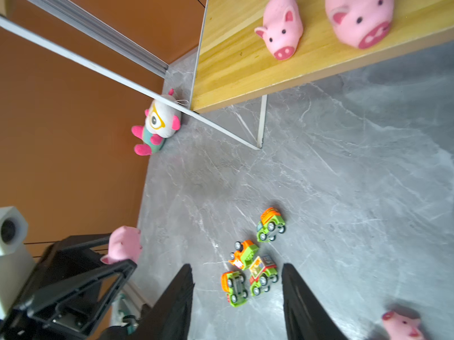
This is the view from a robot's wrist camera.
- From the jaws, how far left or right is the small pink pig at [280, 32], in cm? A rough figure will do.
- right: 3cm
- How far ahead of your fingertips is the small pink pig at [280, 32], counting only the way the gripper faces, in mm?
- 113mm
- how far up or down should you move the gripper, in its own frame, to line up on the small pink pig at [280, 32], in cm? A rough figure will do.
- up: 11cm
